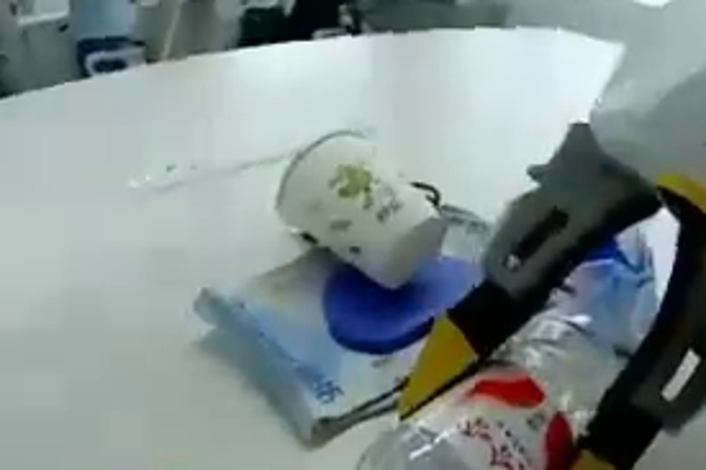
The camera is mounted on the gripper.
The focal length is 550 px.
Assess: is the paper cup too wide for a finger spread of 1in?
yes
From the blue lid, which vertical direction in the image leads to the paper cup? Say up or down.
up
For reaching the paper cup, does the blue-white packet go up or down in the picture?
up
